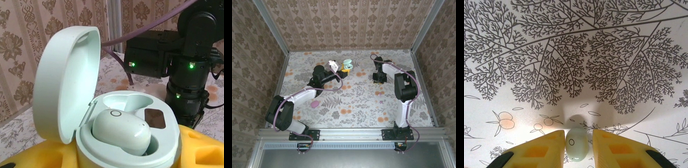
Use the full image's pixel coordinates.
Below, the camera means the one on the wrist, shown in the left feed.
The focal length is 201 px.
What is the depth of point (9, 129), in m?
0.453
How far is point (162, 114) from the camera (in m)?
0.091
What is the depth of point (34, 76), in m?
0.561
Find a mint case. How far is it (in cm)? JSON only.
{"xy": [106, 157], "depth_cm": 6.5}
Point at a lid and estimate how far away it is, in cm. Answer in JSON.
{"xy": [68, 86], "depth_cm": 9.4}
